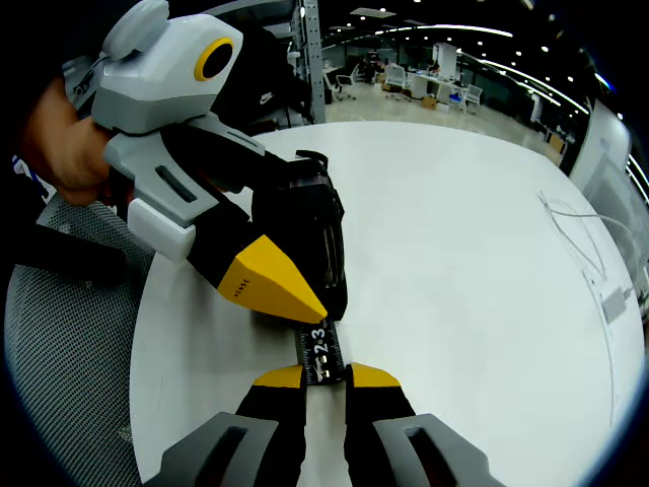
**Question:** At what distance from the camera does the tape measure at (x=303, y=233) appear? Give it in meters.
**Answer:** approx. 0.092 m

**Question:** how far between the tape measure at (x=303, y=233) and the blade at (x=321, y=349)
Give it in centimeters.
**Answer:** approx. 6.4 cm

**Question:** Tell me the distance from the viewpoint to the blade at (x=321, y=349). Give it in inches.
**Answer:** approx. 4.3 in

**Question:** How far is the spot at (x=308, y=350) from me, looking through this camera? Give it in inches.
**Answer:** approx. 4.4 in

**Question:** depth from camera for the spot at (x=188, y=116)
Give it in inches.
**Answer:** approx. 3.9 in

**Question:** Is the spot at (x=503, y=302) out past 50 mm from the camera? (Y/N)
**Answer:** Y

